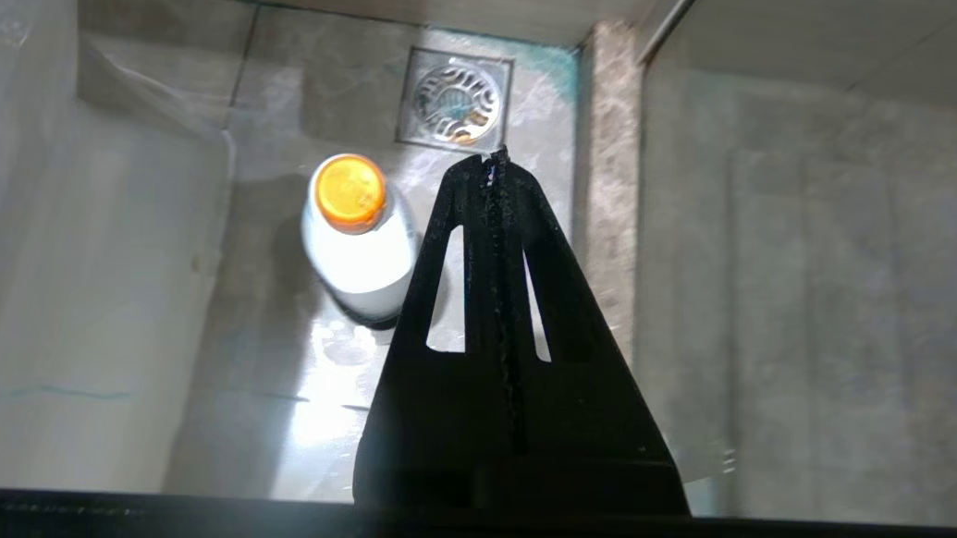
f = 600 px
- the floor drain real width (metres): 0.104
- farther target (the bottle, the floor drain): floor drain
